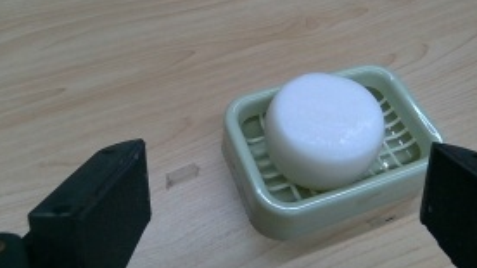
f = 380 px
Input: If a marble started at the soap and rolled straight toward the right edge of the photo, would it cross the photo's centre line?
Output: No.
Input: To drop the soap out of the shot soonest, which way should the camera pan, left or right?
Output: Left.
